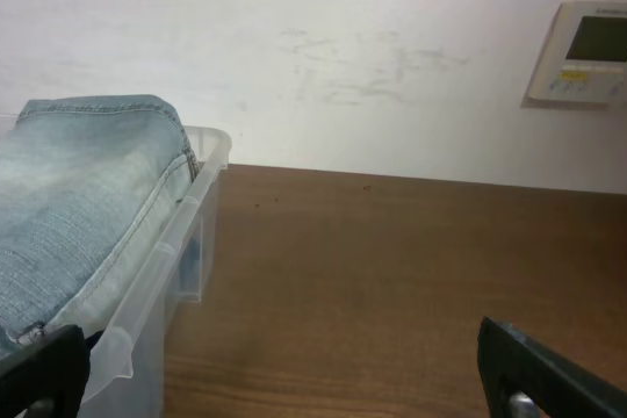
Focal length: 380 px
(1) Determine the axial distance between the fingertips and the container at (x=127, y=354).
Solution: 1.2 inches
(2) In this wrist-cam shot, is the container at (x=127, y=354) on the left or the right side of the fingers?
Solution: Left
